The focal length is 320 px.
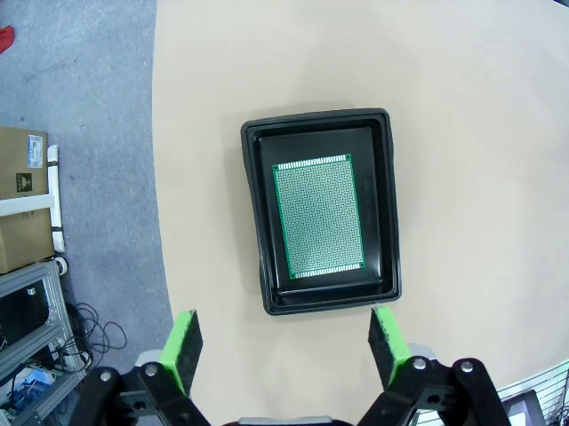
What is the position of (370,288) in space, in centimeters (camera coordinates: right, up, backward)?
(8.9, -7.4, -32.1)

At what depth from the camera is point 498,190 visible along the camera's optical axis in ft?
1.047

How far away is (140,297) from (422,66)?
1.325 meters

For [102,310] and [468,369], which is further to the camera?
[102,310]

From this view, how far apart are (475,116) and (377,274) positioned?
0.214 meters

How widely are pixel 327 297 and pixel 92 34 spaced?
4.931 feet

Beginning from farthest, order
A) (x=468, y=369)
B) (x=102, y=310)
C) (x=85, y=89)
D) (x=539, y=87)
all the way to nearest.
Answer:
(x=102, y=310) → (x=85, y=89) → (x=539, y=87) → (x=468, y=369)

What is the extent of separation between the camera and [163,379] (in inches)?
3.59

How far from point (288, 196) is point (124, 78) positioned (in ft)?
3.881

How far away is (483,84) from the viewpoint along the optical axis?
11.94 inches

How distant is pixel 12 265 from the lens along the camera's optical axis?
35.99 inches

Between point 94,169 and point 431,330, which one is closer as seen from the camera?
point 431,330

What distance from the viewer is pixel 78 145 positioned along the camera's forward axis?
1.158 m

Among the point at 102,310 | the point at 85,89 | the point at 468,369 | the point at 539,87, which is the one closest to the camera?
the point at 468,369

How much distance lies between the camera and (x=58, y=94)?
1.124 meters

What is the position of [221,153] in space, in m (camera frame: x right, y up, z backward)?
(-0.064, 0.065, -0.319)

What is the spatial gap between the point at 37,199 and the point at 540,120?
5.114 ft

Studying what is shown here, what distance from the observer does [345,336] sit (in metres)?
0.344

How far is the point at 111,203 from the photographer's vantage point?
1.194m

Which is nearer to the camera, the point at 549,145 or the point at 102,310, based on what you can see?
the point at 549,145

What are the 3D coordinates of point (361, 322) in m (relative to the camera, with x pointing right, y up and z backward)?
(0.086, -0.119, -0.341)

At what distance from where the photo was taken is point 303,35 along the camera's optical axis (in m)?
0.301

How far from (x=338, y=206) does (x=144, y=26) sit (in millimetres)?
1286
